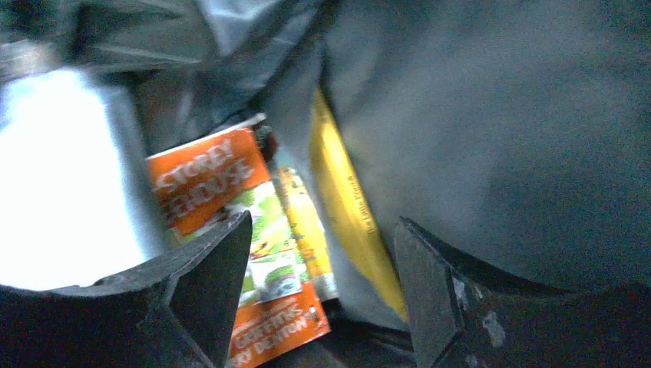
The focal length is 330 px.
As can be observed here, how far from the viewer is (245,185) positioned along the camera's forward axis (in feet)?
0.961

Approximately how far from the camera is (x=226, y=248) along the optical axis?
0.373 ft

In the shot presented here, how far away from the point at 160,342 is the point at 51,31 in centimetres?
9.9

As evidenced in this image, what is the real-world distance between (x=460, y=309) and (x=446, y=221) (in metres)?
0.135

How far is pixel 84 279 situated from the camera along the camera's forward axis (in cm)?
14.6

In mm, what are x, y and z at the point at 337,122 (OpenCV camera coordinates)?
(8, -48, 256)

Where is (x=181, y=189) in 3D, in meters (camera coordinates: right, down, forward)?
(-0.126, 0.004, 0.286)

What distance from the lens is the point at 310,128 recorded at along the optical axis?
0.840 feet

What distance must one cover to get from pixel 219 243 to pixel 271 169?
0.686 feet

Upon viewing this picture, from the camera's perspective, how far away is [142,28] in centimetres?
13.5

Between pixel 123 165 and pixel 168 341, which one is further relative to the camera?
pixel 123 165

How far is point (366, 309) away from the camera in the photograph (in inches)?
12.13

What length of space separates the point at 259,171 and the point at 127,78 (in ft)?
0.489

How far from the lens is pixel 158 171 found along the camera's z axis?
0.283m

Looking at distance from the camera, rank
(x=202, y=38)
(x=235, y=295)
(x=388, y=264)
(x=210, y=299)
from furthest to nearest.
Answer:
(x=388, y=264)
(x=202, y=38)
(x=235, y=295)
(x=210, y=299)

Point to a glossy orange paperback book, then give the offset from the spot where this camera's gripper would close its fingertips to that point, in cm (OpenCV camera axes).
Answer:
(270, 222), offset (-4.8, 1.7, 14.6)

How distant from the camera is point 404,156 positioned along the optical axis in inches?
8.47

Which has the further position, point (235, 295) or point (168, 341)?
point (235, 295)
